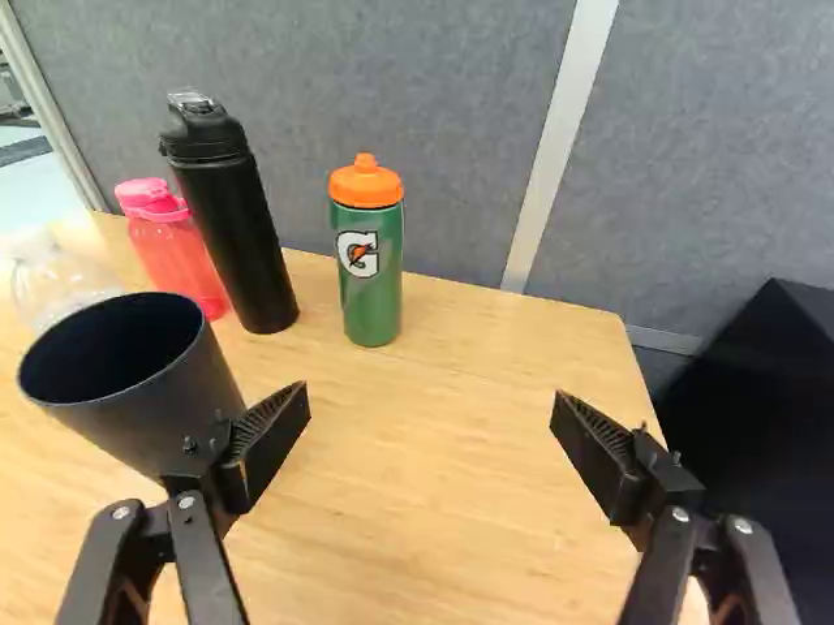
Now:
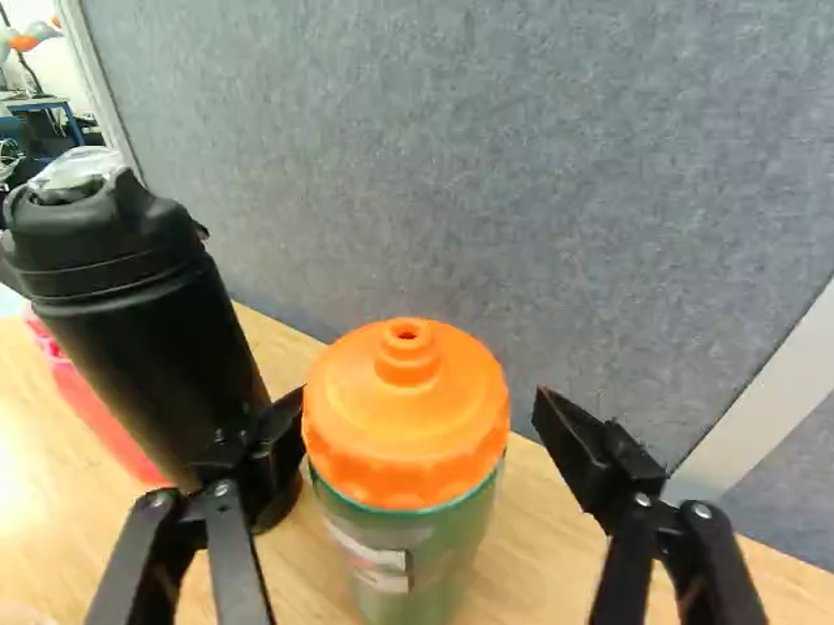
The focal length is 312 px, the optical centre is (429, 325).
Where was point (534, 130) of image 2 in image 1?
[397, 80]
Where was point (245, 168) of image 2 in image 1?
hidden
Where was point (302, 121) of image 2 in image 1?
[240, 70]
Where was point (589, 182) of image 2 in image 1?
[429, 110]
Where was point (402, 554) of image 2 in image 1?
[374, 234]
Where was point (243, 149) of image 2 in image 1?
[182, 92]
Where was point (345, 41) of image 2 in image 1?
[272, 17]
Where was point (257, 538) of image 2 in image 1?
[277, 335]
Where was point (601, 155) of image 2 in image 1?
[431, 95]
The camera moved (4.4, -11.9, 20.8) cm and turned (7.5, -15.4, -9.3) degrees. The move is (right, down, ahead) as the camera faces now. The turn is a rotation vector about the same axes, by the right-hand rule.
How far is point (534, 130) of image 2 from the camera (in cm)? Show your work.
In image 1: (397, 80)
Lens distortion: small
Without the rotation = (397, 80) rotated by (-7.5, 15.4, 9.3) degrees = (515, 140)
Shift in x = 515 − 534 = -19 px
Pixels from centre = 515 − 429 = 86 px
Depth = (focal length × move right − pixels from centre × move ahead) / shift = (312 × 4.4 − 86 × 20.8) / (-19) = (1372.8 − 1788.8) / (-19) = -416 / (-19) = 21.9 cm
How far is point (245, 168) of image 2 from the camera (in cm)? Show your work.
In image 1: hidden, so can't triangulate
Depth ≈ 37.6 cm
